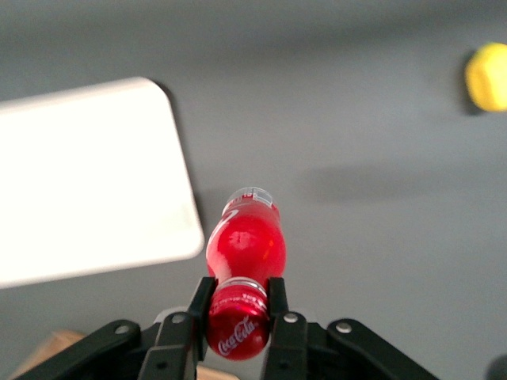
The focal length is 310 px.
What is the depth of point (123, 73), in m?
0.41
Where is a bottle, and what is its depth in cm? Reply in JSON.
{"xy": [245, 251], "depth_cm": 15.8}
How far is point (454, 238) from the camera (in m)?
0.48
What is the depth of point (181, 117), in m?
0.42
